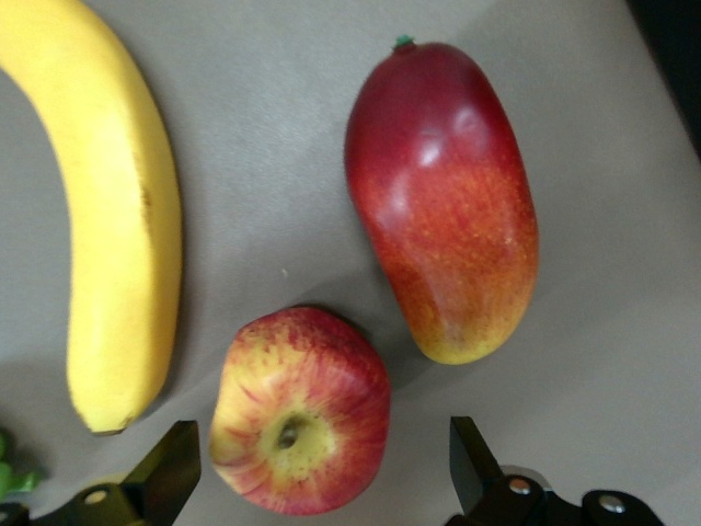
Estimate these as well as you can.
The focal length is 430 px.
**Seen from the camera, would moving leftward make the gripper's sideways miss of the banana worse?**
no

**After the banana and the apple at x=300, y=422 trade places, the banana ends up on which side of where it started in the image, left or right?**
right

